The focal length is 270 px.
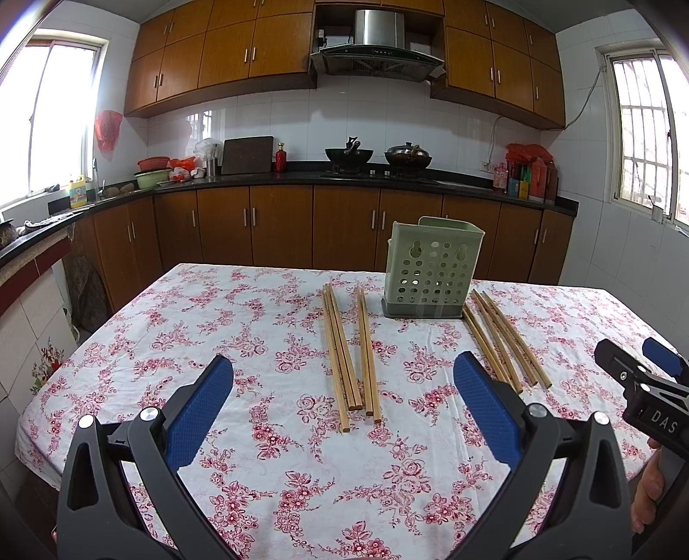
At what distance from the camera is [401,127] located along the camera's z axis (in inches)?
67.62

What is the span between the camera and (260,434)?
0.635 ft

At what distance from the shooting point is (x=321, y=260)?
157.3 centimetres

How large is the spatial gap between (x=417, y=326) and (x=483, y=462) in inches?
8.59

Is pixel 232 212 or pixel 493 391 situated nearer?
pixel 493 391

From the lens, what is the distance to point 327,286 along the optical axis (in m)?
0.455

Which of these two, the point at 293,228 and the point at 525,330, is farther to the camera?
the point at 293,228

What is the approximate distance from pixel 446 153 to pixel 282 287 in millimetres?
1888

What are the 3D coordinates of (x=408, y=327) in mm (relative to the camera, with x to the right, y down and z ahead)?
(90, 66, 361)

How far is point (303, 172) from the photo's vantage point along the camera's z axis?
1.709 meters

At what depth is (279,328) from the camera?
342mm

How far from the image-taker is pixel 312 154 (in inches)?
71.33

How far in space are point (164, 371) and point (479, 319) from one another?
44.7 centimetres

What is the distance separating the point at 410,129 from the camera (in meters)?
1.719

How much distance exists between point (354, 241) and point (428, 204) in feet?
1.568

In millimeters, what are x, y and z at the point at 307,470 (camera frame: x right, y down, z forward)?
(-28, 148, 166)

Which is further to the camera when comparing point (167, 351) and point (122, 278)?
point (122, 278)

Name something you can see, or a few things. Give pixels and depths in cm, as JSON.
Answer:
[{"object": "pale green perforated utensil holder", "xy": [432, 269], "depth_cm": 34.9}, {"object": "black counter", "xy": [302, 176], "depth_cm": 147.4}]
